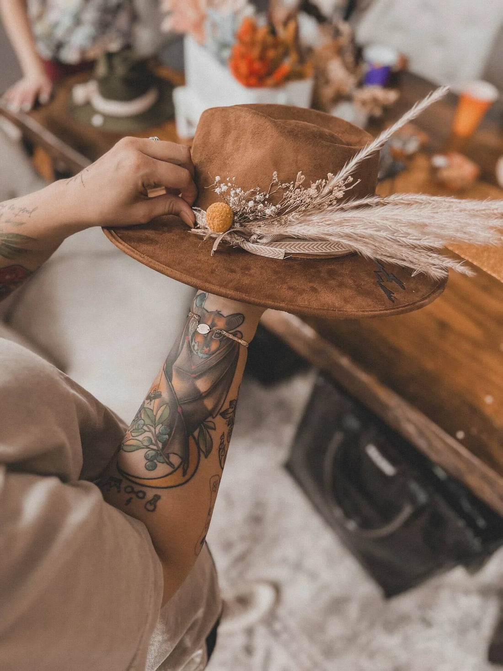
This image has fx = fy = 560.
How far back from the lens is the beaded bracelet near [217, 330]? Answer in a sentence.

Its depth is about 57 centimeters.

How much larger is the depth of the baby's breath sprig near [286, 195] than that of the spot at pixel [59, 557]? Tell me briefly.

By about 14 centimeters.

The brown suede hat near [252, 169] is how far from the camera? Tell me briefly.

Maybe 53 centimeters.

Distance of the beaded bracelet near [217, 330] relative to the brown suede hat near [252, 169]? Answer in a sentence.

It comes to 16 centimeters.

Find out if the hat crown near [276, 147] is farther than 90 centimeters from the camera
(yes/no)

No

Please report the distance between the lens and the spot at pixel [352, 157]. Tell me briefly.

Roughly 53 centimeters from the viewpoint.

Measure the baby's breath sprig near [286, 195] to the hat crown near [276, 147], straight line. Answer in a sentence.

My estimate is 4 centimeters.

